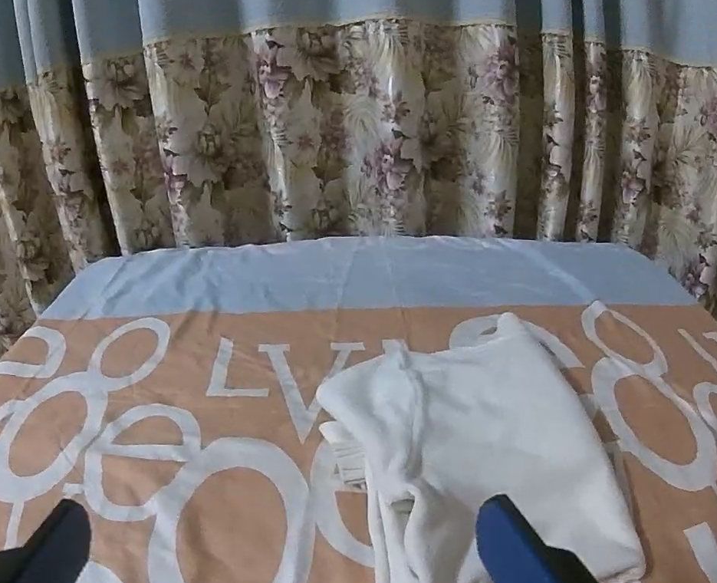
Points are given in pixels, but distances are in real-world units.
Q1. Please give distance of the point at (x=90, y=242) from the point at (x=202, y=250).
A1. Around 0.358 meters.

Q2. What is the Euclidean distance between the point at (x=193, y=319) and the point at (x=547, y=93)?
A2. Approximately 0.803 meters.

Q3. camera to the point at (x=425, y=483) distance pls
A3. It's about 0.263 meters away.

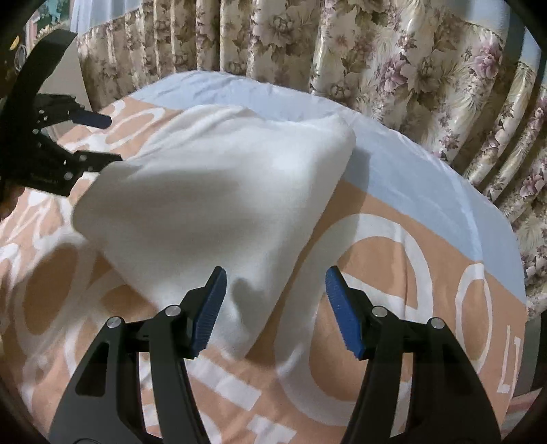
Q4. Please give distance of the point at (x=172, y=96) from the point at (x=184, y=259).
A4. Around 0.414 meters.

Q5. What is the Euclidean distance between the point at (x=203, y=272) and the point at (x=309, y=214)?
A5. Approximately 0.092 meters.

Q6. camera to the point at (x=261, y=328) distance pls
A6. It's about 0.130 meters away.

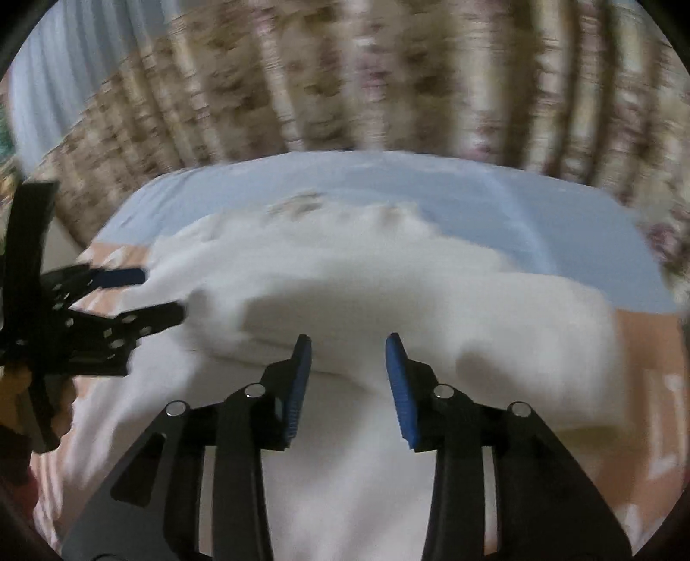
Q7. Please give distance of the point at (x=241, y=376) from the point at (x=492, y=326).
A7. Around 0.180 meters.

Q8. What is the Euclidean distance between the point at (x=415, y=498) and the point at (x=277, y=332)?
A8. Approximately 0.149 meters.

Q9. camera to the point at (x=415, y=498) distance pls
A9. It's about 0.106 meters away.

